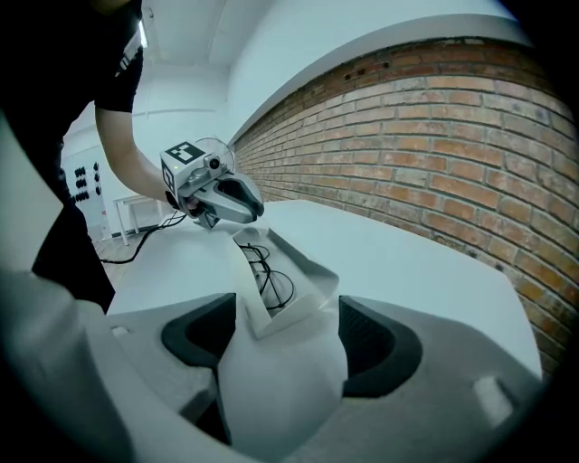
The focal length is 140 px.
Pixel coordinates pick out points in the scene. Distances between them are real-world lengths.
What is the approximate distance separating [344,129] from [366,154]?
17.3 cm

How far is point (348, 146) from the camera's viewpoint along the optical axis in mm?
529

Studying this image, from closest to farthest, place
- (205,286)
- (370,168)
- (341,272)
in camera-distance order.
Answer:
1. (205,286)
2. (341,272)
3. (370,168)

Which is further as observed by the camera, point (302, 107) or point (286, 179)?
point (286, 179)

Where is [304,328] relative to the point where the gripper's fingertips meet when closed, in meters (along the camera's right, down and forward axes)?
(0.022, 0.034, -0.002)

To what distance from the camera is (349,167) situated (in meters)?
0.552

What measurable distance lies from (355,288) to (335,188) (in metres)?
0.589

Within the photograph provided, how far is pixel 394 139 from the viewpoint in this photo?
362mm

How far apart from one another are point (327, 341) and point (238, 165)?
8.151ft

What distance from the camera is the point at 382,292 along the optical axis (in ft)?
0.467

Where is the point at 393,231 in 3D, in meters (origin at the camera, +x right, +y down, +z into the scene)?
(0.300, 0.002, 0.334)

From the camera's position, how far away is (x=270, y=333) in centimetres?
9.7

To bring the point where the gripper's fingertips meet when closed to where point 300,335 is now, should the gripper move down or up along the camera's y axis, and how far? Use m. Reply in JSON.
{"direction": "down", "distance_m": 0.036}

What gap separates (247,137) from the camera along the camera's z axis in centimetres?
157.3

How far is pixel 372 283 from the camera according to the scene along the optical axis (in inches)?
6.22

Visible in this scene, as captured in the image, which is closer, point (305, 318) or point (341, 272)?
point (305, 318)

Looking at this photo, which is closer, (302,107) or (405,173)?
(405,173)

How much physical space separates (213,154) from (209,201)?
0.087m

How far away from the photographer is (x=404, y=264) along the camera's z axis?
19.1 centimetres

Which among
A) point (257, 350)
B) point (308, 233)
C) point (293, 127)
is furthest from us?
point (293, 127)

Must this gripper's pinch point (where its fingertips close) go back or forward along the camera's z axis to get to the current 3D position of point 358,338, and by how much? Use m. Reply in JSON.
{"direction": "back", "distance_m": 0.051}

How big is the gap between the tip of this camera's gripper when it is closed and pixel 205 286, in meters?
0.103

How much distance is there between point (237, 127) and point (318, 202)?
1526 mm

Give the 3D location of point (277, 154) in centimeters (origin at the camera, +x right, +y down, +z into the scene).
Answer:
(-8.7, -62.7, 103.8)

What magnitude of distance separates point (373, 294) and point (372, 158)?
1.752 ft

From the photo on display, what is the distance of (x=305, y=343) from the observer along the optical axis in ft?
0.303

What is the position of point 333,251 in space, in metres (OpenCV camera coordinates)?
(0.080, 0.038, 0.233)
